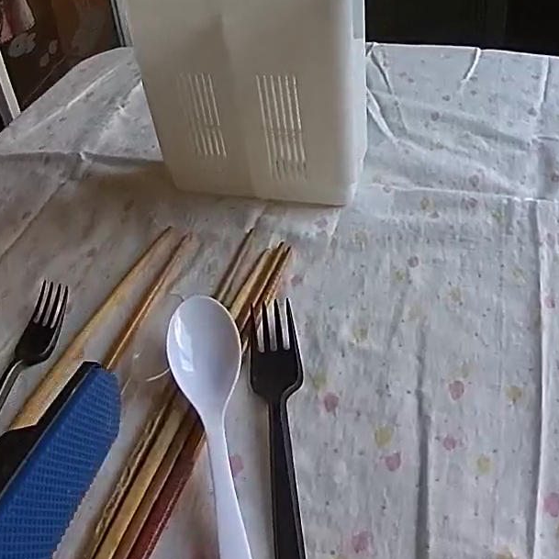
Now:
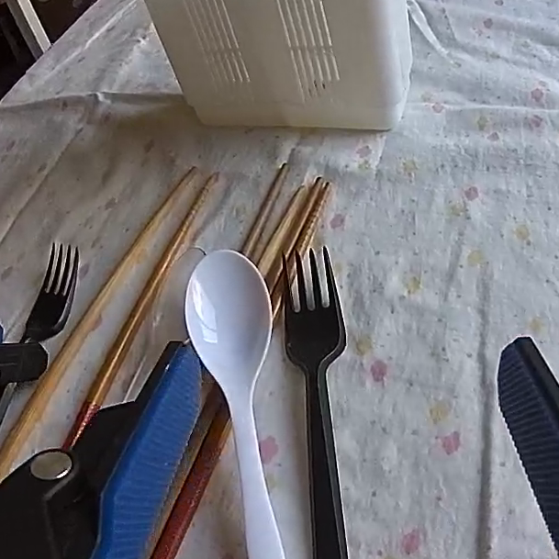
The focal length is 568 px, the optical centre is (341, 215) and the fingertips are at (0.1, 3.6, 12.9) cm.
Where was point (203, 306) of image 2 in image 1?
[183, 340]
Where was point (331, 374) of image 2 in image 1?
[290, 404]
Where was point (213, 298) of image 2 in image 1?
[191, 335]
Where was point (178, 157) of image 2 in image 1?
[155, 217]
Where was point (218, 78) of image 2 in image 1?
[198, 150]
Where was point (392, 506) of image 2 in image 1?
[343, 512]
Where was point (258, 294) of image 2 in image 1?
[229, 335]
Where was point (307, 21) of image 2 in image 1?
[282, 106]
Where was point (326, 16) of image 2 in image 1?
[298, 103]
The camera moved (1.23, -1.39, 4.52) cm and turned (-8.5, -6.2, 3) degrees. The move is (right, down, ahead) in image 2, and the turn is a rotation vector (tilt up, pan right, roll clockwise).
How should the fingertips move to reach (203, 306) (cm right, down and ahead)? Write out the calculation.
Match in image 1: (183, 340)
Lens distortion: too large to triangulate
Estimated depth ≈ 23.4 cm
Right of the camera ≈ -5.9 cm
Down from the camera ≈ 3.8 cm
From the fingertips = (right, down, depth) − fingertips = (-5.9, 3.8, 23.4) − (0.1, 3.6, 12.9) = (-6.0, 0.2, 10.5) cm
Between the fingers? no
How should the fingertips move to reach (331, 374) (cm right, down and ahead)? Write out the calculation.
Match in image 1: (290, 404)
Lens distortion: too large to triangulate
Estimated depth ≈ 22.8 cm
Right of the camera ≈ -0.4 cm
Down from the camera ≈ 6.6 cm
From the fingertips = (right, down, depth) − fingertips = (-0.4, 6.6, 22.8) − (0.1, 3.6, 12.9) = (-0.5, 3.0, 9.9) cm
Between the fingers? no
